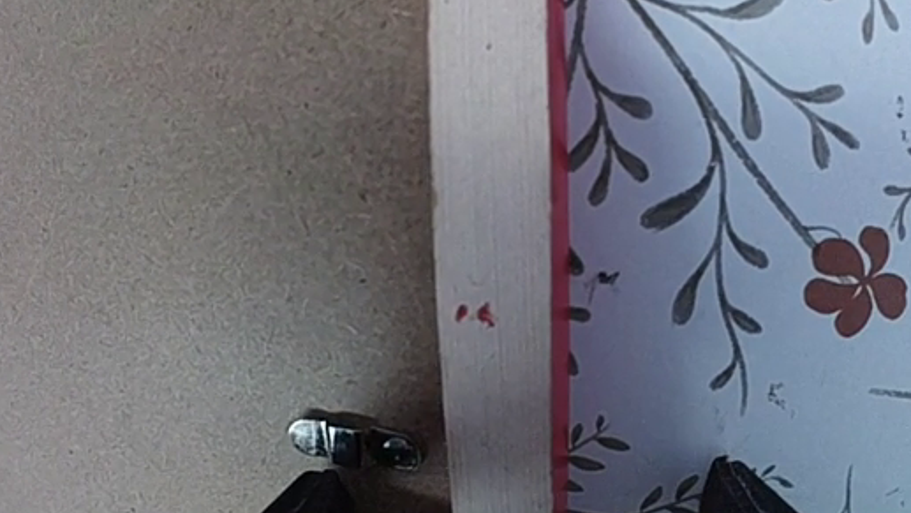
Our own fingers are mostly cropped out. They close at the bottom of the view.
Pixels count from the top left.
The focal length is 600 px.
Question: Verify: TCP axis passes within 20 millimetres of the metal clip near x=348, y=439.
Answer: No.

